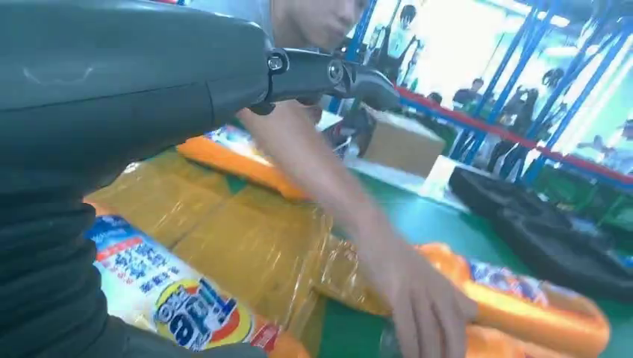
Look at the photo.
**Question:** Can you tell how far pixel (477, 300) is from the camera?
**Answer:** approximately 0.345 meters

